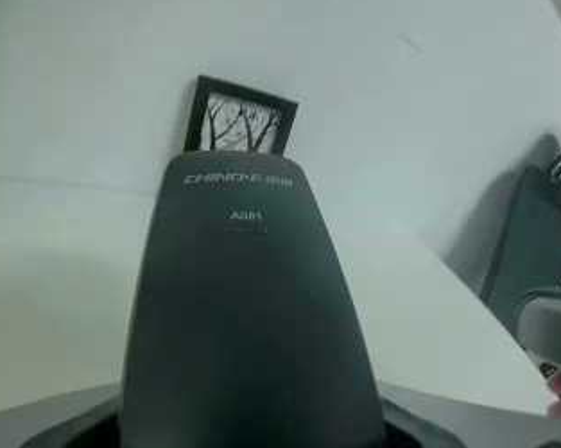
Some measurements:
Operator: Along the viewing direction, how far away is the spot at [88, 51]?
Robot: 20.2 centimetres
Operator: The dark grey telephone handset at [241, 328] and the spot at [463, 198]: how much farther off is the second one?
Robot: 43.8 centimetres
